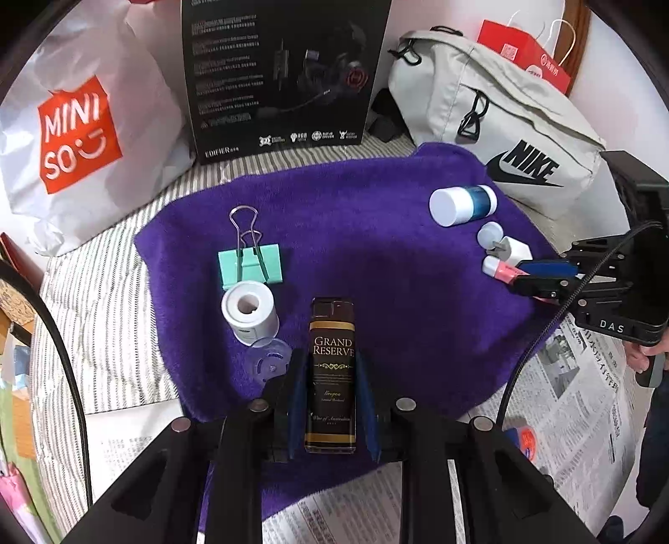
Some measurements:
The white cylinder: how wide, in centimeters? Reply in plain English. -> That'd be about 2.7 cm.
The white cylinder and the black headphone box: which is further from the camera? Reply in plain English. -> My answer is the black headphone box.
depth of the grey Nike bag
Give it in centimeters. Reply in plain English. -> Maybe 20.9 cm.
